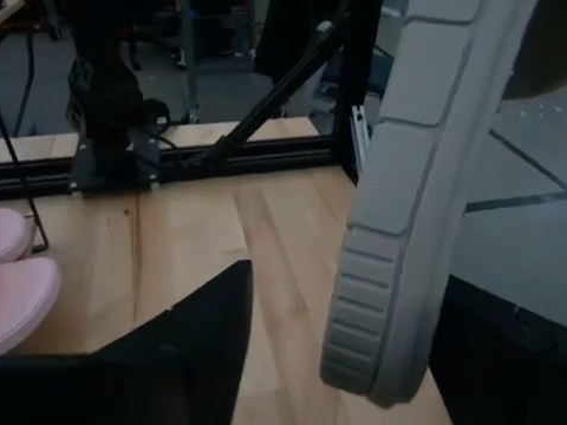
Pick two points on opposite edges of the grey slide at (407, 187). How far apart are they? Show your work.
True size ≈ 2.0 cm
Endpoints: (362, 174), (465, 205)
Apparent size = √((465 − 362)² + (205 − 174)²) = 108 px
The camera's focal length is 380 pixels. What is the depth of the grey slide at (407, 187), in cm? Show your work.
Distance = focal length × true size / apparent size = 380 × 2.0 / 108 = 7.0 cm
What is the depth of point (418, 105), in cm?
6.9
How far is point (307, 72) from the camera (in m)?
0.554
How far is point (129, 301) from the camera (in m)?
0.421
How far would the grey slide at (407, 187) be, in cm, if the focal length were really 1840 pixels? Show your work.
Distance = focal length × true size / apparent size = 1840 × 2.0 / 108 = 34.1 cm
